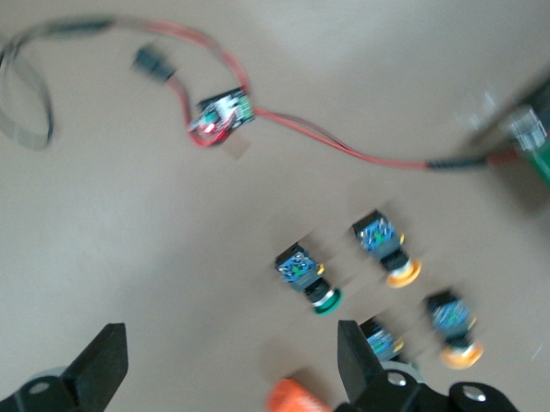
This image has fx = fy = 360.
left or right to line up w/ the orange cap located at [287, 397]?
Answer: right
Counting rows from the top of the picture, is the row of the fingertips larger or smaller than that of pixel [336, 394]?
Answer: smaller
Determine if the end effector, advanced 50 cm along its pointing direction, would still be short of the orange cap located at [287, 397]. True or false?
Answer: false
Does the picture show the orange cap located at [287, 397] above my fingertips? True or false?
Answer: false
